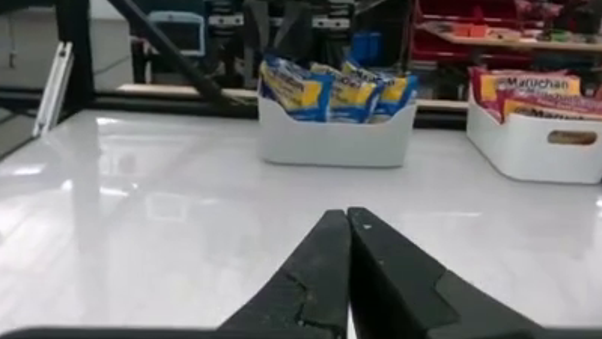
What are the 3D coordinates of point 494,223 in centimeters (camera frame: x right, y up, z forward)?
(19.1, -5.3, 48.4)

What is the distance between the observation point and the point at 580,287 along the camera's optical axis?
0.40 metres

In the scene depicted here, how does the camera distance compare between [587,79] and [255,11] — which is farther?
[587,79]

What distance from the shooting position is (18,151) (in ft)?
1.90

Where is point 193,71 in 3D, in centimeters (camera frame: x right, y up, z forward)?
(-16.2, 14.8, 72.4)

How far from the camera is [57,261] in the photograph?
383mm

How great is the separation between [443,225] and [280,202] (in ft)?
0.53

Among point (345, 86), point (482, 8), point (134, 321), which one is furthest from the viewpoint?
point (482, 8)

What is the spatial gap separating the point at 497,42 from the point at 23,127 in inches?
108.05

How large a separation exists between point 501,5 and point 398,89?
13.418ft

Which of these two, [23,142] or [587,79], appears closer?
[23,142]

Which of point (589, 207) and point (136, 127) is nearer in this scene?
point (589, 207)

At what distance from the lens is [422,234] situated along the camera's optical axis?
46.1 cm

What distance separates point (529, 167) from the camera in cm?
57.0

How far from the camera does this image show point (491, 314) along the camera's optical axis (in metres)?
0.06

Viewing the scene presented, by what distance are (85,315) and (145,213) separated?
0.478 ft

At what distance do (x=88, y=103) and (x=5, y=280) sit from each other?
17.59 inches

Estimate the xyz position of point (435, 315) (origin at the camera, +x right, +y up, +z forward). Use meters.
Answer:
(0.017, -0.018, 0.061)

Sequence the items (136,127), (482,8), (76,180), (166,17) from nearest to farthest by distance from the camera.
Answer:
(76,180) → (136,127) → (166,17) → (482,8)

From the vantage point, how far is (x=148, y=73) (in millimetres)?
2871

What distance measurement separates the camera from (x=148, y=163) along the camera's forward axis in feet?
1.87

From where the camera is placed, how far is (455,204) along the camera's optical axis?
1.712 ft

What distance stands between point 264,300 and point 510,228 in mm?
466
